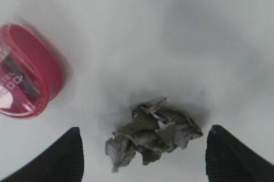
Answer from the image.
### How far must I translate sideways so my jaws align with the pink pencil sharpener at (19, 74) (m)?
0.055 m left.

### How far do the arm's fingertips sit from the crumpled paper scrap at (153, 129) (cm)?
Estimated at 0.5 cm.

